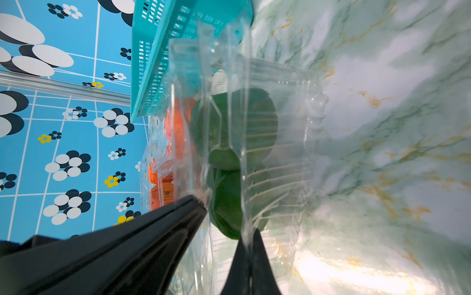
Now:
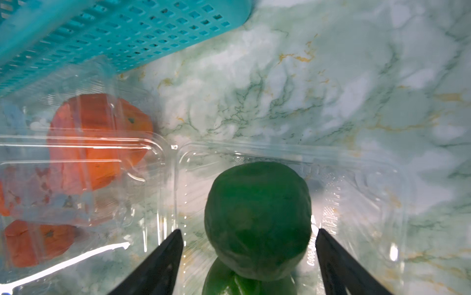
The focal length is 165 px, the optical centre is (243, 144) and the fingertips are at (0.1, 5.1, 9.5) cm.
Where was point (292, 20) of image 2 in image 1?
[276, 6]
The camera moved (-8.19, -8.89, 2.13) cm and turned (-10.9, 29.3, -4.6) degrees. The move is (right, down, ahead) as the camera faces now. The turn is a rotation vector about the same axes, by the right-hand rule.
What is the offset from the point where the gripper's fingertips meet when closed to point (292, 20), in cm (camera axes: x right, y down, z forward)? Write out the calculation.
Match in image 1: (276, 6)
Lens distortion: small
Without the rotation = (276, 6) rotated by (10.9, -29.3, 4.6) degrees = (202, -60)
Parallax in x = 202 - 292 = -90 px
Pixels from centre = 202 - 243 = -41 px
Depth = (focal length · move right - pixels from centre · move ahead) / parallax = (165 · (-8.19) - (-41) · 2.13) / (-90) = (-1351.35 - (-87.33)) / (-90) = -1264.02 / (-90) = 14.0 cm
Right of the camera ≈ 4.1 cm
Down from the camera ≈ -9.8 cm
Offset = (right, down, depth) - fingertips = (4.1, -9.8, 14.0) - (0.1, 5.1, 9.5) = (4.0, -14.9, 4.5) cm
Would closing now pinch that exact spot? no
